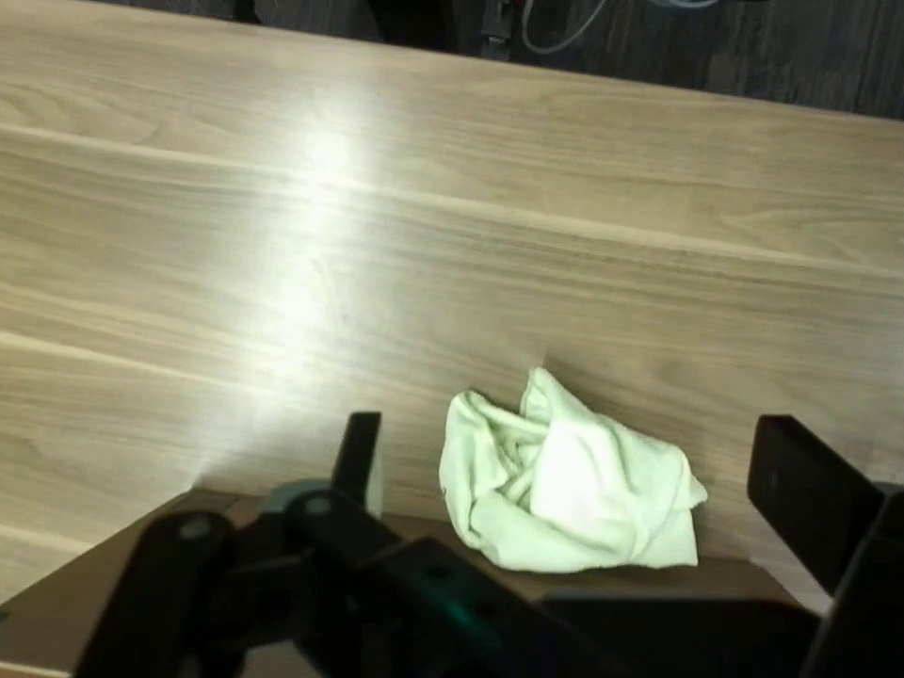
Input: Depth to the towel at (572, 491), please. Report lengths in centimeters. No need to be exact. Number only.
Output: 49
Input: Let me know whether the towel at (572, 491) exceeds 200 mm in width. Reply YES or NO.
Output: NO
